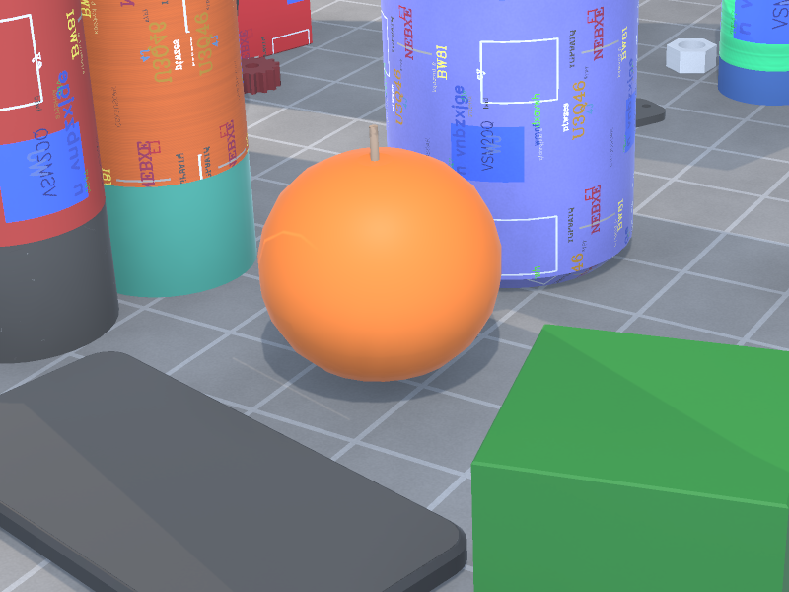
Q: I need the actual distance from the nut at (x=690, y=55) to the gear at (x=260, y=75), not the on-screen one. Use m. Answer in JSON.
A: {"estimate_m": 0.191}
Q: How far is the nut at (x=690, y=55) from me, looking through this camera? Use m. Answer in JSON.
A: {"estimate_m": 0.732}
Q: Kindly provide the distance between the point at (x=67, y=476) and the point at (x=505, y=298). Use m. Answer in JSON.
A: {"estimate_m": 0.168}
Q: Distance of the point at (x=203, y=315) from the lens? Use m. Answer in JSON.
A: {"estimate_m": 0.540}
